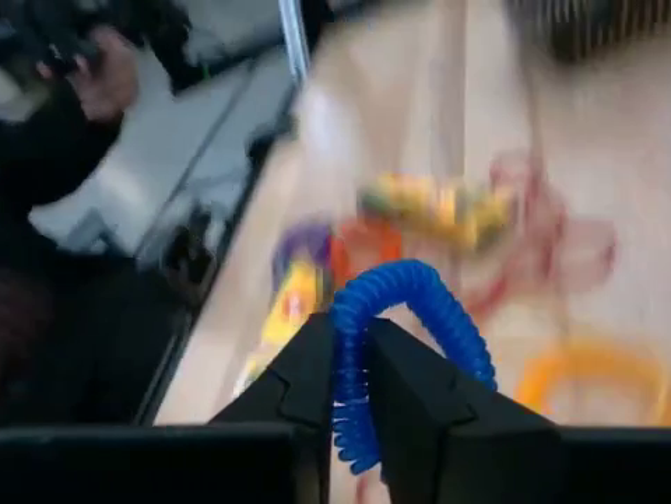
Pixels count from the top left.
- Where in the image do you see a blue coil, and how far from the camera (in cm)? Don't guess: give "not visible" if it isn't shown.
- column 438, row 311, 11.3 cm
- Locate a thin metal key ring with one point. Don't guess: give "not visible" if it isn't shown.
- not visible
